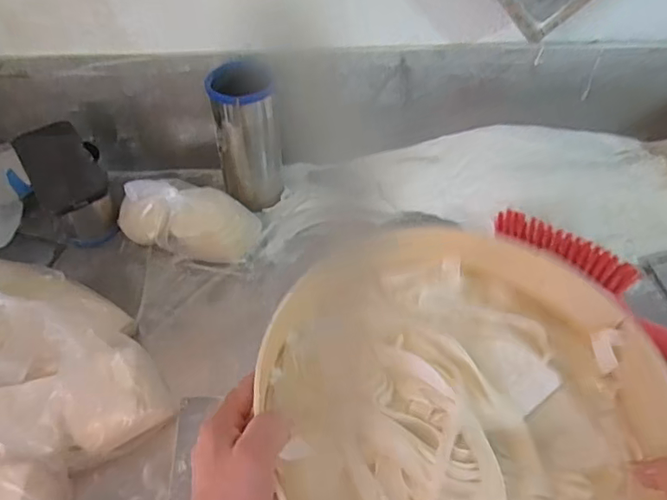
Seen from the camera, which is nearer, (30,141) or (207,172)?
(30,141)

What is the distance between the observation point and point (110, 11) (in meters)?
0.69

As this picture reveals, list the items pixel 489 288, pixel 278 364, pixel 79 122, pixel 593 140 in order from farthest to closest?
pixel 593 140
pixel 79 122
pixel 489 288
pixel 278 364

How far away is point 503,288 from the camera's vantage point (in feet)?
1.64

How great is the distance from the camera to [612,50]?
783mm

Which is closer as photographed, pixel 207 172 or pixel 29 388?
pixel 29 388

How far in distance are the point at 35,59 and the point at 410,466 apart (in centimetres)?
71.1

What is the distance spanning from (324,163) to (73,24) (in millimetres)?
418

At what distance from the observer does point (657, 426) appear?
1.360ft

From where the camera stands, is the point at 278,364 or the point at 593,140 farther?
the point at 593,140

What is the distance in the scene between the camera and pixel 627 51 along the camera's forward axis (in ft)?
2.58

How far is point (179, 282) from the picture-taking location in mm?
727

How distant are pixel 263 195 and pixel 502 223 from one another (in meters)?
0.35

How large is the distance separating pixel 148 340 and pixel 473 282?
0.40 meters

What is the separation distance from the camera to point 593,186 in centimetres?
83.6

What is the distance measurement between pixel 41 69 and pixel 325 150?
1.427 ft

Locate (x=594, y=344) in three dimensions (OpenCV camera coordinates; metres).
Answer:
(0.210, 0.077, 0.455)

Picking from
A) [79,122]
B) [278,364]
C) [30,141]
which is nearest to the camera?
[278,364]

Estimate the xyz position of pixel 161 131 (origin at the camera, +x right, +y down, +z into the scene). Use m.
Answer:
(-0.266, -0.183, 0.818)

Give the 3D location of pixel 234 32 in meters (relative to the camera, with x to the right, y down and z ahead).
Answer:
(-0.139, -0.302, 0.745)

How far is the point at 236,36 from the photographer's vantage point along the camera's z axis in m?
0.75

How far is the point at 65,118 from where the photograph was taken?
0.78m

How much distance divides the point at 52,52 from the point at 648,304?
871 millimetres
